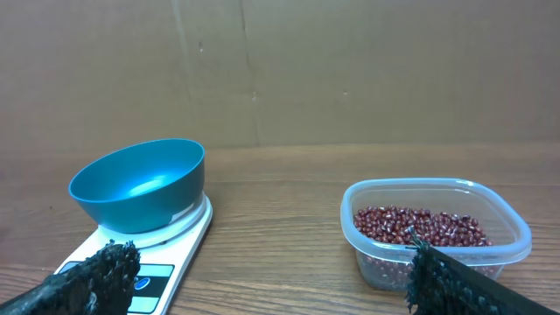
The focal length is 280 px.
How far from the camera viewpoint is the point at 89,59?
0.632 metres

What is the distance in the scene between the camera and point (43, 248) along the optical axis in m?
0.398

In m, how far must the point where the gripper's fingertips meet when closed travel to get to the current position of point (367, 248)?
0.178

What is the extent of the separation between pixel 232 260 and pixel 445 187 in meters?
0.263

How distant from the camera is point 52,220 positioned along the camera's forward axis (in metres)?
0.463

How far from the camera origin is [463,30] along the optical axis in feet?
1.616

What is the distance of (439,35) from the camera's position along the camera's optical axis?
503 mm

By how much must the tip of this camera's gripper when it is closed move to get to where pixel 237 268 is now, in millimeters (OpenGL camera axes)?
(-47, -96, -236)

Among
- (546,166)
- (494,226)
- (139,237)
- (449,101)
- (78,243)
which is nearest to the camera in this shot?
(494,226)

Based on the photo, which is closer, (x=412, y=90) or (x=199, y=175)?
(x=199, y=175)

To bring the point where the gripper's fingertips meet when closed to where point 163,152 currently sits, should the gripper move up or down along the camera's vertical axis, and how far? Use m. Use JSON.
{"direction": "up", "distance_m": 0.040}

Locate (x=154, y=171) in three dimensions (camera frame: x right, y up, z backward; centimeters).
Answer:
(-19.4, -2.5, -44.5)

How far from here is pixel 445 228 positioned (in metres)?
0.291

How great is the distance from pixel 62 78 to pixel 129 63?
0.186 meters

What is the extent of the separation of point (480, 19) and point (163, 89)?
2.066ft

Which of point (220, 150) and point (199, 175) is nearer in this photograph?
point (199, 175)

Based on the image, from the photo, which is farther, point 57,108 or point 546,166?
point 57,108

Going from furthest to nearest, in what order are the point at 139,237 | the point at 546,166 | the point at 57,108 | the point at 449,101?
1. the point at 57,108
2. the point at 449,101
3. the point at 546,166
4. the point at 139,237

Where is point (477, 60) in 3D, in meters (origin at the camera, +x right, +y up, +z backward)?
(0.361, 0.172, -0.509)

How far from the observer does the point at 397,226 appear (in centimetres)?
29.4

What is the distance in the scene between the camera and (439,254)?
0.274 ft

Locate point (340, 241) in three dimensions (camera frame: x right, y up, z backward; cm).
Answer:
(7.9, -10.6, -35.4)

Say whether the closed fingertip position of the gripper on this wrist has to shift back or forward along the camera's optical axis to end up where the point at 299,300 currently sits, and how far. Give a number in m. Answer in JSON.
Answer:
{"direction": "forward", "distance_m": 0.190}

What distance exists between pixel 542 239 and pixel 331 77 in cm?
40.1

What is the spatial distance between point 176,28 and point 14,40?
40.1 centimetres

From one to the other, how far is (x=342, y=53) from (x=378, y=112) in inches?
5.44

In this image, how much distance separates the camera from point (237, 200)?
0.460 metres
